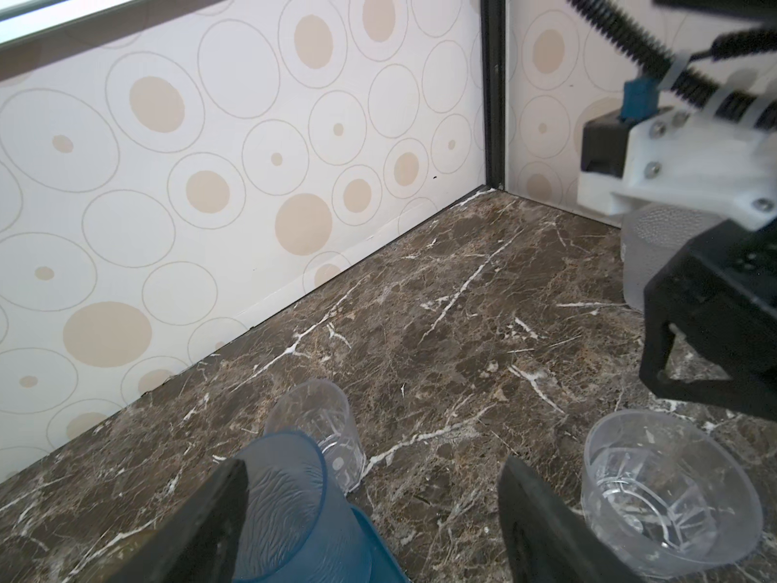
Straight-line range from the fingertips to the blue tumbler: 12.0 centimetres.
